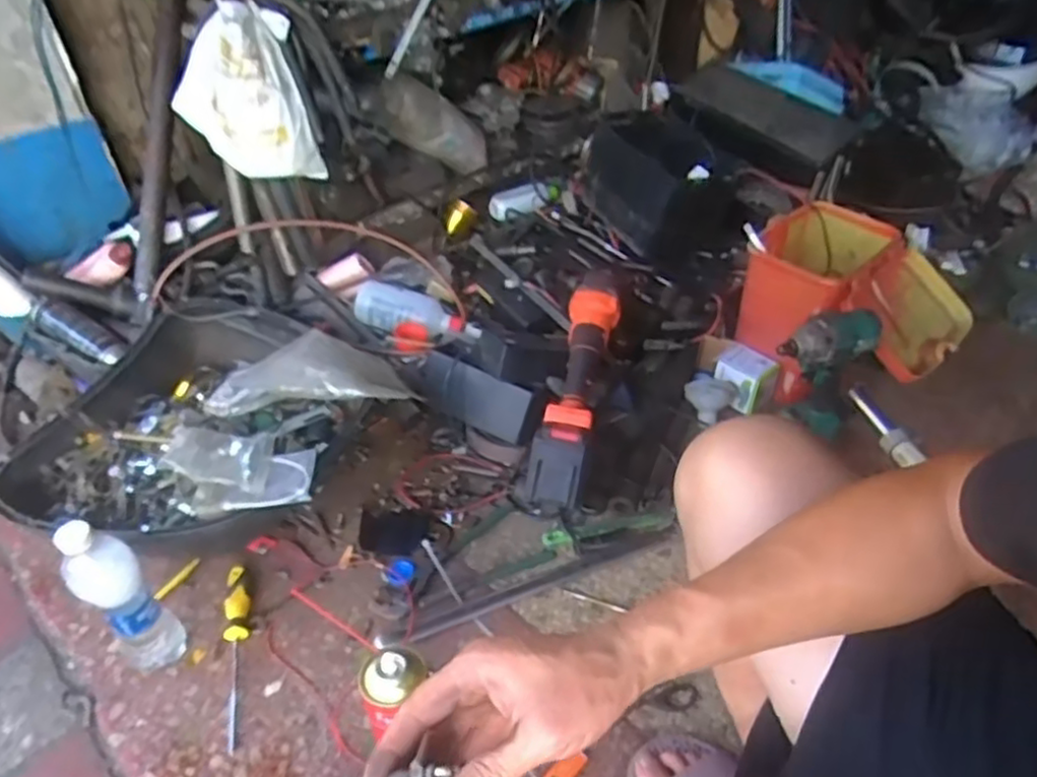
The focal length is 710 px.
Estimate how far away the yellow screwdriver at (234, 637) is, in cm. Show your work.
Edges: (235, 563), (234, 751)
Actual size parallel to the image plane ≈ 22.0 cm
Size in the image = √((235 − 234)² + (751 − 563)²) = 188 px
Distance from the camera = focal length × actual size / size in the image = 710 × 22.0 / 188 = 83.1 cm
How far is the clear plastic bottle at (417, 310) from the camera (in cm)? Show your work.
Edges: (353, 299), (481, 331)
Actual size parallel to the image plane ≈ 21.5 cm
Size in the image = √((481 − 353)² + (331 − 299)²) = 132 px
Distance from the camera = focal length × actual size / size in the image = 710 × 21.5 / 132 = 115.6 cm
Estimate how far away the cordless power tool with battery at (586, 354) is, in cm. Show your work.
Edges: (610, 272), (542, 515)
Actual size parallel to the image plane ≈ 34.3 cm
Size in the image = √((610 − 542)² + (515 − 272)²) = 252 px
Distance from the camera = focal length × actual size / size in the image = 710 × 34.3 / 252 = 96.6 cm
